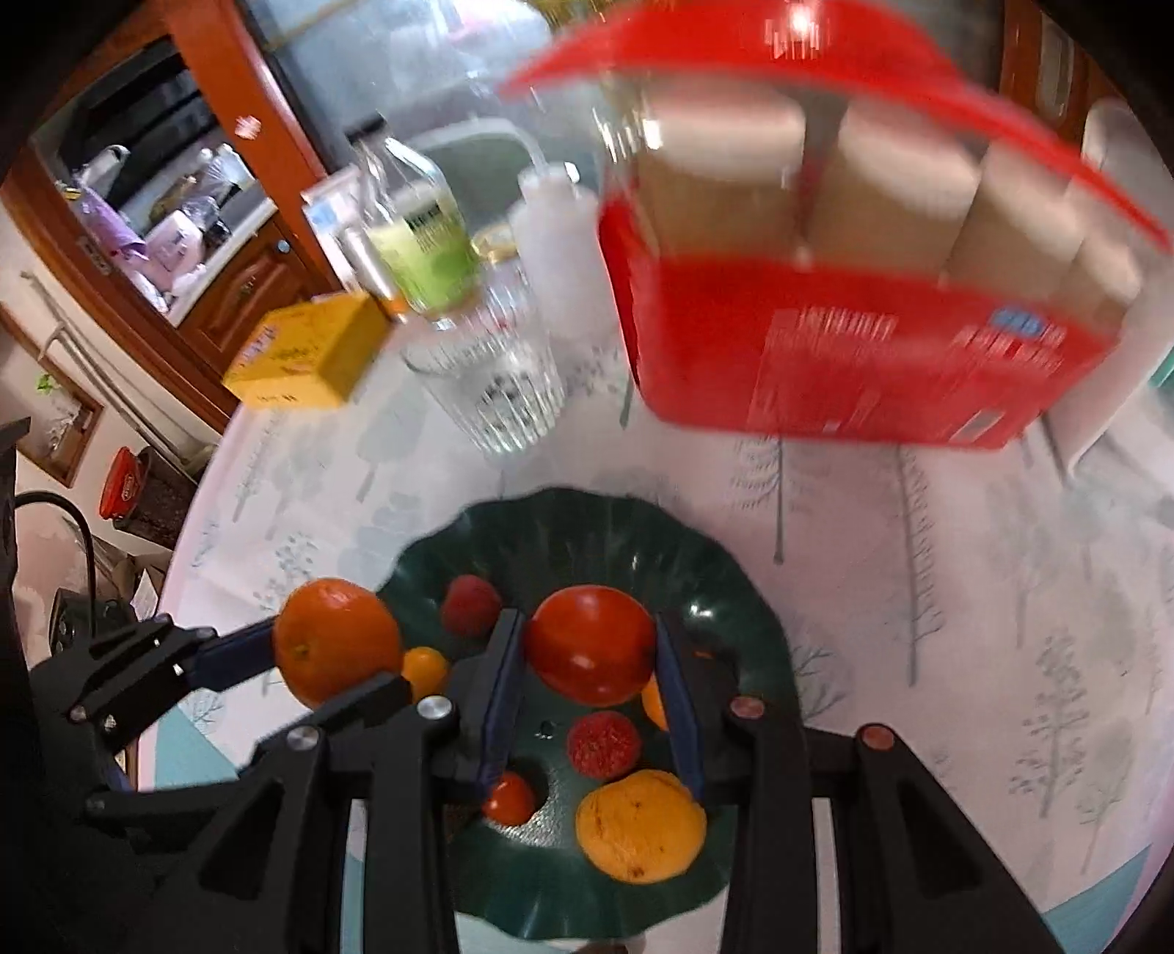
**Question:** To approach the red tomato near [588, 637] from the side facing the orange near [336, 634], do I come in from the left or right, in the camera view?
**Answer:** left

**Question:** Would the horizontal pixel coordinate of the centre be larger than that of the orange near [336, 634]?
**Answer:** yes

